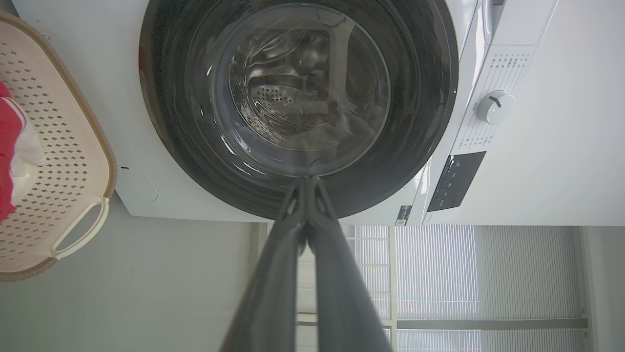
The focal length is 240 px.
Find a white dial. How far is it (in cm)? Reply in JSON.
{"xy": [494, 107], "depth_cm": 40.4}
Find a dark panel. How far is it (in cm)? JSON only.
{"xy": [457, 179], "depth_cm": 51.2}
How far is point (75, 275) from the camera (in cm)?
49.4
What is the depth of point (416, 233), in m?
2.010
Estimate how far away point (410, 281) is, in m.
2.019
